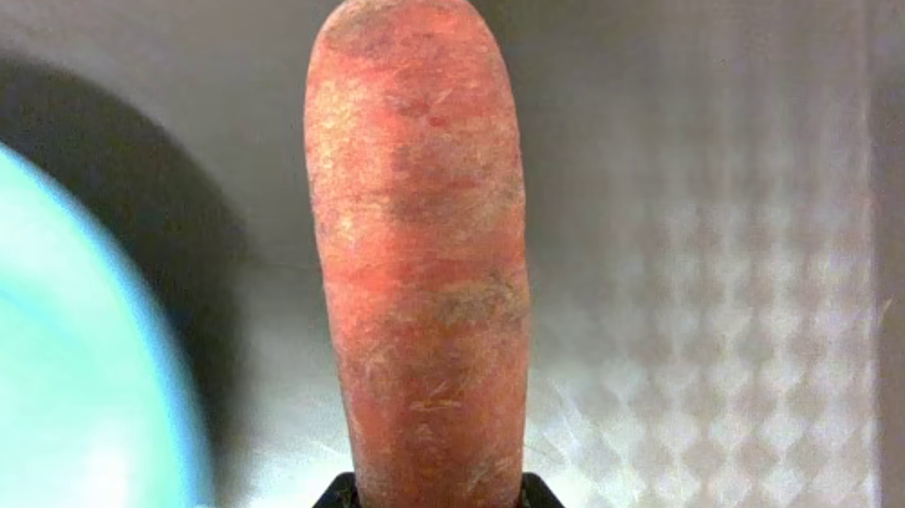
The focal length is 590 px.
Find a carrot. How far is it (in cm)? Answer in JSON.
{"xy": [410, 116], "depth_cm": 7.0}
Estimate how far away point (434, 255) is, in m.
0.072
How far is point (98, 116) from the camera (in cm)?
17.5
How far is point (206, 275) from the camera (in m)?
0.177
